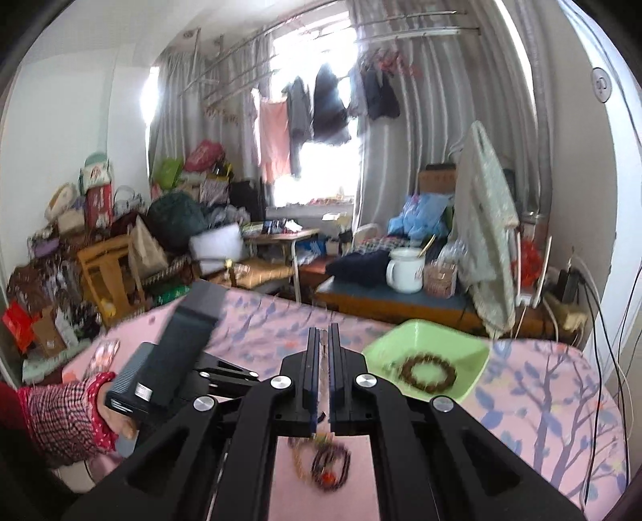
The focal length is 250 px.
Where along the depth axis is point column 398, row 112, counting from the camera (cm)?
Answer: 122.8
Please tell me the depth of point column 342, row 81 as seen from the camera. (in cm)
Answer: 135.0
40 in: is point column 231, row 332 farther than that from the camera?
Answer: No
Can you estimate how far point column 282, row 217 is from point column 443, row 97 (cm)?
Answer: 174.9
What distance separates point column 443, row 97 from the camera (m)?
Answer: 1.219
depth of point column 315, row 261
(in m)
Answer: 2.052
